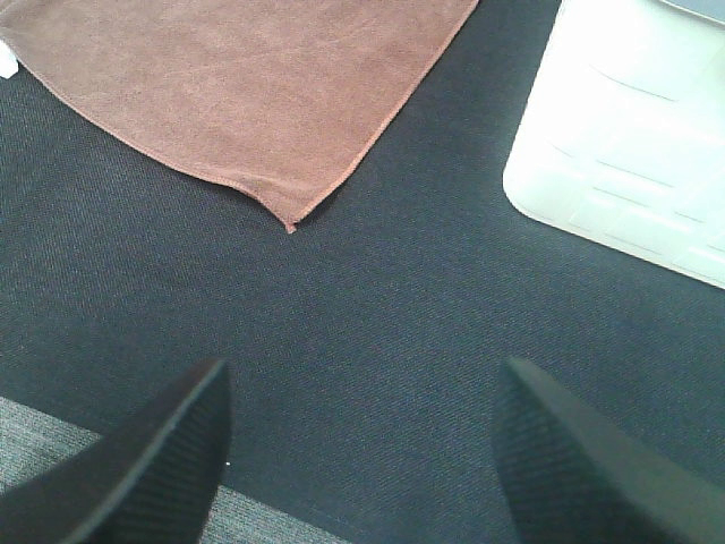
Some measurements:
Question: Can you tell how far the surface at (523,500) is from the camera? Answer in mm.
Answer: 105 mm.

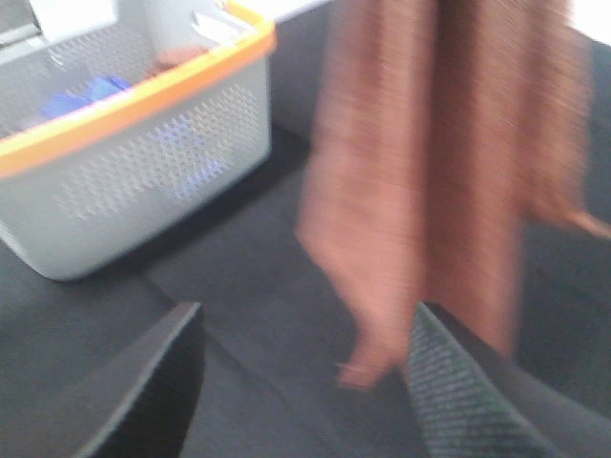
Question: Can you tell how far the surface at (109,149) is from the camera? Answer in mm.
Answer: 467 mm.

